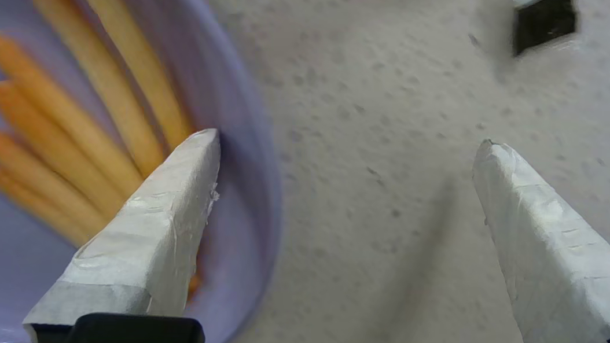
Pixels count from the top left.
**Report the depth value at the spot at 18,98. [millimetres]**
Approx. 129 millimetres

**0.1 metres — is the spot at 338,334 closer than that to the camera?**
No

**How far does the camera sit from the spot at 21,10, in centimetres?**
Approx. 11.9 centimetres

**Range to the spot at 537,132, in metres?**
Approx. 0.133 metres

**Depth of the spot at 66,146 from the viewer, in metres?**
Approx. 0.134 metres

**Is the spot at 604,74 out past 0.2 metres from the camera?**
No

